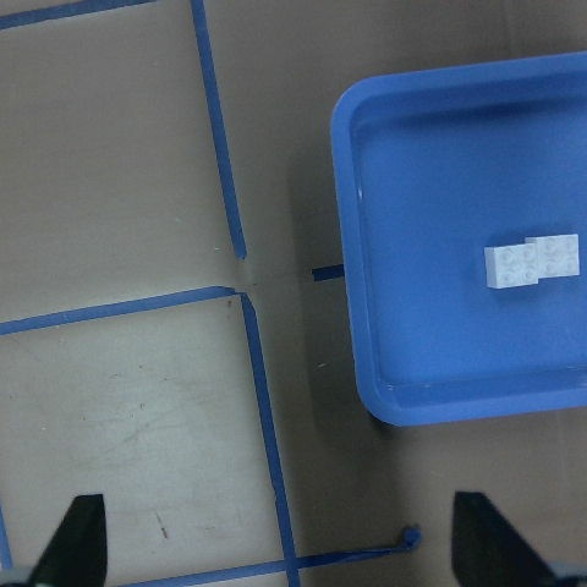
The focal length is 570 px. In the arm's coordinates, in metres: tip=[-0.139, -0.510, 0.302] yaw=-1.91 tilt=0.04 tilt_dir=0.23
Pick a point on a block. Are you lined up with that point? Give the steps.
Block: at (510, 265)
Spot straight below the gripper: (260, 336)
Offset right in the image ≈ 0.195 m
Offset up in the image ≈ 0.057 m
Image right, in the arm's axes = (cos(yaw), sin(yaw)) = (cos(-1.91), sin(-1.91)) = (-0.333, -0.943)
Image up, in the arm's axes = (-sin(yaw), cos(yaw)) = (0.943, -0.333)
Move = offset right × image right + offset up × image up = 0.195 × (-0.333, -0.943) + 0.057 × (0.943, -0.333) = (-0.011, -0.203) m
New position = tip + move = (-0.139, -0.510) + (-0.011, -0.203) = (-0.150, -0.713) m
Distance to move = √((-0.011)² + (-0.203)²) = 0.203 m
Lined up (within 0.02 m)? 0.203 ≥ 0.02, so no
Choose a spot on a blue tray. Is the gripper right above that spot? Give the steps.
Blue tray: at (459, 162)
Spot straight below the gripper: (260, 336)
Offset right in the image ≈ 0.161 m
Offset up in the image ≈ 0.141 m
Image right, in the arm's axes = (cos(yaw), sin(yaw)) = (cos(-1.91), sin(-1.91)) = (-0.333, -0.943)
Image up, in the arm's axes = (-sin(yaw), cos(yaw)) = (0.943, -0.333)
Move = offset right × image right + offset up × image up = 0.161 × (-0.333, -0.943) + 0.141 × (0.943, -0.333) = (0.079, -0.199) m
New position = tip + move = (-0.139, -0.510) + (0.079, -0.199) = (-0.060, -0.709) m
Distance to move = √(0.079² + (-0.199)²) = 0.214 m
Lined up (within 0.02 m)? 0.214 ≥ 0.02, so no
